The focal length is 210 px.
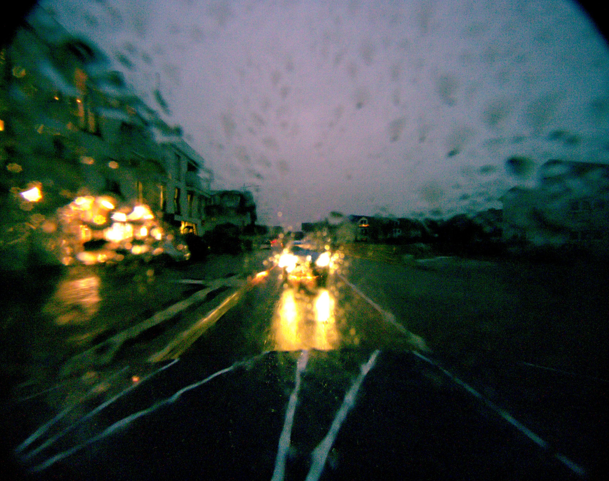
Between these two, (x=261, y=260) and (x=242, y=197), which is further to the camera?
(x=242, y=197)

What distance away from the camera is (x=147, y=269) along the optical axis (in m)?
9.83

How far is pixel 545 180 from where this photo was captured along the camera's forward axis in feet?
73.8

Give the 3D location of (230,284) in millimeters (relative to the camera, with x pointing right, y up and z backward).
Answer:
(-2662, -1463, -7558)

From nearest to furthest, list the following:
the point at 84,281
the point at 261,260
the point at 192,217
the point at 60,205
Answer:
the point at 84,281 < the point at 60,205 < the point at 261,260 < the point at 192,217

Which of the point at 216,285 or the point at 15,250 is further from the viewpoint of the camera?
the point at 15,250

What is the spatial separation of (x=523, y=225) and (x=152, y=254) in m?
35.1

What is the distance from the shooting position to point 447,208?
52.0ft

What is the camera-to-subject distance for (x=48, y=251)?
901 cm

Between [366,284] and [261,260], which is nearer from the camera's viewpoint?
[366,284]

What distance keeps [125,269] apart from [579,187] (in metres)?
35.8

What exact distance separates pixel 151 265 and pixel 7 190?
536 cm

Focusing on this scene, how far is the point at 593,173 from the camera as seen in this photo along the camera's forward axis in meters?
19.2

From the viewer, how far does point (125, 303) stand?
5057mm

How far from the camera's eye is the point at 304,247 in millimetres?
9792

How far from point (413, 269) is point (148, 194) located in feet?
60.4

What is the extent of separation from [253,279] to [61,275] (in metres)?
7.22

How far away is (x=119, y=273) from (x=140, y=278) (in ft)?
5.08

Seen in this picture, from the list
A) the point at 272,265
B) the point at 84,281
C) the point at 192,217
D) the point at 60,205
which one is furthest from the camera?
the point at 192,217

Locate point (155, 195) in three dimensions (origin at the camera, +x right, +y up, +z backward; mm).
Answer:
(-11332, 3579, -16125)

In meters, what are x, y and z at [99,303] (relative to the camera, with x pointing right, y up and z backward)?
(-4.79, -1.41, -4.97)

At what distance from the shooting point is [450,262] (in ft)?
42.7

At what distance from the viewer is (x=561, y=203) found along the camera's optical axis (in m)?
21.2
